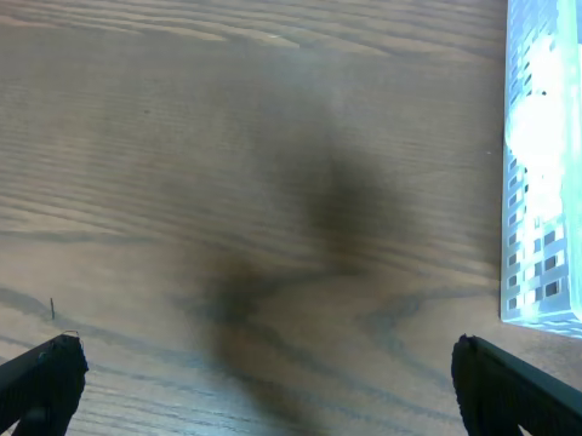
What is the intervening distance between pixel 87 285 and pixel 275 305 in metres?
0.125

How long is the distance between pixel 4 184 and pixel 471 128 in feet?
1.142

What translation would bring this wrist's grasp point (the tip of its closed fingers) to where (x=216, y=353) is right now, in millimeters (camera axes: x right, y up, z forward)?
(-38, -49, 143)

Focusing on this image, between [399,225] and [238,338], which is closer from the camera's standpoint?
[238,338]

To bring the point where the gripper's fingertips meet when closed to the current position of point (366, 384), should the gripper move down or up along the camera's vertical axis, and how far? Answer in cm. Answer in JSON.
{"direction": "down", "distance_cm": 6.4}

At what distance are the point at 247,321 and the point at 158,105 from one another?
181 mm

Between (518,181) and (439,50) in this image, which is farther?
(439,50)

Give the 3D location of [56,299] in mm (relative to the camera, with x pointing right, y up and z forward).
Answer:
(-154, -54, 247)

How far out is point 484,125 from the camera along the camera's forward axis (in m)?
0.300

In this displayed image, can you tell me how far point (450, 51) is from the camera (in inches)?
12.80

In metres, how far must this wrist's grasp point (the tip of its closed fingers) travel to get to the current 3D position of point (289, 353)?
0.152

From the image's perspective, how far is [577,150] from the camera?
0.194 metres

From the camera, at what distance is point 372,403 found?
9.03 inches

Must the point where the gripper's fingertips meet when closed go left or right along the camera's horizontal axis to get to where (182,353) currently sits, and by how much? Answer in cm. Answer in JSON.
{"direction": "left", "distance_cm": 5.9}

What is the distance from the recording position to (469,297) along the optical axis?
253mm

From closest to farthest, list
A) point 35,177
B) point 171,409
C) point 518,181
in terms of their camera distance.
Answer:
1. point 171,409
2. point 518,181
3. point 35,177

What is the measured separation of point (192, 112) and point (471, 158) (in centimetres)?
20.9

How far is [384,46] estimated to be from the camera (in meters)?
0.327

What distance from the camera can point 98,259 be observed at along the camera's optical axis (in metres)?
0.257

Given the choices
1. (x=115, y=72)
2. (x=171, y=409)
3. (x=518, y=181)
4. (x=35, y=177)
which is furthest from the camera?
(x=115, y=72)

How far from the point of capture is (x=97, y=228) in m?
0.265

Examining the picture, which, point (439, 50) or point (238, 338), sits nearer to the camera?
point (238, 338)

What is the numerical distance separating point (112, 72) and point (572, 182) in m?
0.322

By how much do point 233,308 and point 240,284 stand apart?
0.053ft

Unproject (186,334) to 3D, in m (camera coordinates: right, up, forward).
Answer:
(-0.065, -0.073, 0.241)

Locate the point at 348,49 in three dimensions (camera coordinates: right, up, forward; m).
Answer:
(0.047, 0.139, 0.325)

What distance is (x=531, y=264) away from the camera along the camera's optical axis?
22.2 cm
